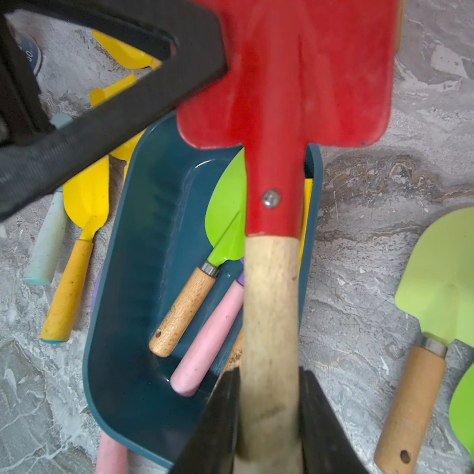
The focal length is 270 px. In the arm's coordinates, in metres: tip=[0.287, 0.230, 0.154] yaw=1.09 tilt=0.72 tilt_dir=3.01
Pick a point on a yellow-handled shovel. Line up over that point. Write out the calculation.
Yellow-handled shovel: pixel (86, 196)
Spot straight below the gripper: (271, 384)
Gap right in the image ≈ -0.262 m
Gap up in the image ≈ 0.131 m
Image right, in the arm's axes = (cos(yaw), sin(yaw)) = (cos(1.09), sin(1.09)) = (0.462, 0.887)
Image up, in the arm's axes = (-sin(yaw), cos(yaw)) = (-0.887, 0.462)
Move = gap right * image right + gap up * image up = -0.262 * (0.462, 0.887) + 0.131 * (-0.887, 0.462) = (-0.237, -0.172) m
Goal = tip + move = (0.287, 0.230) + (-0.237, -0.172) = (0.050, 0.058) m
Length of the move = sqrt((-0.237)^2 + (-0.172)^2) = 0.293 m
Lined up before moving (within 0.02 m)? 0.293 >= 0.02, so no
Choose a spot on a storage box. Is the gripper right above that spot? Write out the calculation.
Storage box: pixel (136, 266)
Spot straight below the gripper: (271, 384)
Gap right in the image ≈ -0.157 m
Gap up in the image ≈ 0.051 m
Image right, in the arm's axes = (cos(yaw), sin(yaw)) = (cos(1.09), sin(1.09)) = (0.462, 0.887)
Image up, in the arm's axes = (-sin(yaw), cos(yaw)) = (-0.887, 0.462)
Move = gap right * image right + gap up * image up = -0.157 * (0.462, 0.887) + 0.051 * (-0.887, 0.462) = (-0.118, -0.116) m
Goal = tip + move = (0.287, 0.230) + (-0.118, -0.116) = (0.169, 0.114) m
Length of the move = sqrt((-0.118)^2 + (-0.116)^2) = 0.165 m
Lined up (within 0.02 m)? 0.165 >= 0.02, so no
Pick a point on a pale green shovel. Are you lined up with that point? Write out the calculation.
Pale green shovel: pixel (460, 279)
Spot straight below the gripper: (271, 384)
Gap right in the image ≈ 0.109 m
Gap up in the image ≈ 0.040 m
Image right, in the arm's axes = (cos(yaw), sin(yaw)) = (cos(1.09), sin(1.09)) = (0.462, 0.887)
Image up, in the arm's axes = (-sin(yaw), cos(yaw)) = (-0.887, 0.462)
Move = gap right * image right + gap up * image up = 0.109 * (0.462, 0.887) + 0.040 * (-0.887, 0.462) = (0.015, 0.115) m
Goal = tip + move = (0.287, 0.230) + (0.015, 0.115) = (0.302, 0.345) m
Length of the move = sqrt(0.015^2 + 0.115^2) = 0.116 m
Lined up (within 0.02 m)? 0.116 >= 0.02, so no
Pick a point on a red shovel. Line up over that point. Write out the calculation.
Red shovel: pixel (275, 196)
Spot straight below the gripper: (271, 384)
Gap right in the image ≈ 0.007 m
Gap up in the image ≈ 0.058 m
Image right, in the arm's axes = (cos(yaw), sin(yaw)) = (cos(1.09), sin(1.09)) = (0.462, 0.887)
Image up, in the arm's axes = (-sin(yaw), cos(yaw)) = (-0.887, 0.462)
Move = gap right * image right + gap up * image up = 0.007 * (0.462, 0.887) + 0.058 * (-0.887, 0.462) = (-0.048, 0.033) m
Goal = tip + move = (0.287, 0.230) + (-0.048, 0.033) = (0.239, 0.263) m
Length of the move = sqrt((-0.048)^2 + 0.033^2) = 0.058 m
Lined up before moving (within 0.02 m)? 0.058 >= 0.02, so no
